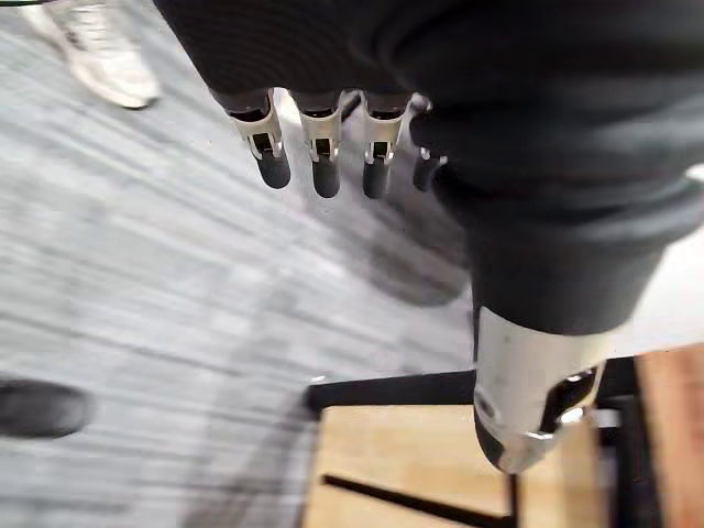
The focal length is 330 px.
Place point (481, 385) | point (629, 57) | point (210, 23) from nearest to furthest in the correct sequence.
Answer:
point (629, 57), point (210, 23), point (481, 385)

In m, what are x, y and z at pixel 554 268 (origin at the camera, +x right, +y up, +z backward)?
(0.036, 0.001, -0.062)

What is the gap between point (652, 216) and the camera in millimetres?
53

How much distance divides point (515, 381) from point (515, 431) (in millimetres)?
30

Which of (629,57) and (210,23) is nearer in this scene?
(629,57)

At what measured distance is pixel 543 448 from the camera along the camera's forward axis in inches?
4.56

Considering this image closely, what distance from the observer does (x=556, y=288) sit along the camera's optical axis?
65mm

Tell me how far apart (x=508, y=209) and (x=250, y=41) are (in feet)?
0.207

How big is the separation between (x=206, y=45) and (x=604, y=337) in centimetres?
11.0

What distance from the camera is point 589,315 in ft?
0.226

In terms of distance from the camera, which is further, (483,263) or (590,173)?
(483,263)

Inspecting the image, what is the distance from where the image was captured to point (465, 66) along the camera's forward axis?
49 mm

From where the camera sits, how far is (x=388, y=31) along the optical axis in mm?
53

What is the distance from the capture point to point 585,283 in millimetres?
62

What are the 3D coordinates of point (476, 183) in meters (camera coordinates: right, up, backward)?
(0.022, 0.017, -0.062)

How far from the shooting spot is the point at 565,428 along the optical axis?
109 mm

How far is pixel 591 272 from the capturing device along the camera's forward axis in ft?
0.198

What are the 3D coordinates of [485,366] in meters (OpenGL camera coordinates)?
(0.037, -0.027, -0.098)

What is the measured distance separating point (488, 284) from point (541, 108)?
38mm

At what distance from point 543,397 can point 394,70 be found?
0.089m

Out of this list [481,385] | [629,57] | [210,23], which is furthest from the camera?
[481,385]

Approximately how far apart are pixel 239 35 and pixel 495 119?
0.181ft

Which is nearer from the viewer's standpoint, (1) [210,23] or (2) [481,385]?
(1) [210,23]
